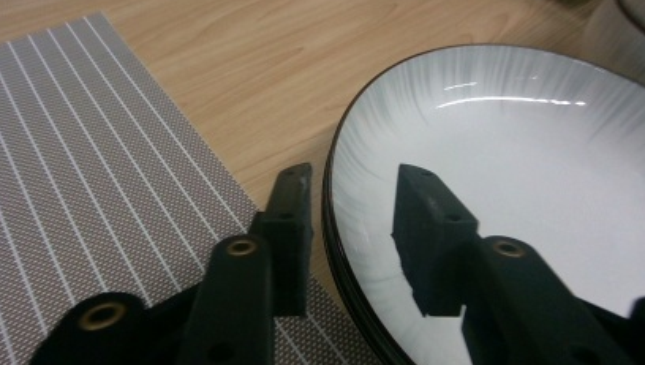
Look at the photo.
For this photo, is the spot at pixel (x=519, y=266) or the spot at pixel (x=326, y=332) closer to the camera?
spot at pixel (x=519, y=266)
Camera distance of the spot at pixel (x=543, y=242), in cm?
16.5
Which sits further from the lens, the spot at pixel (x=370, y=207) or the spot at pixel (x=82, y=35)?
spot at pixel (x=82, y=35)
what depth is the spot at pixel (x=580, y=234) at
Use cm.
16.6
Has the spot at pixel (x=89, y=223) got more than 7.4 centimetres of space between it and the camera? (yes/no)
Yes.
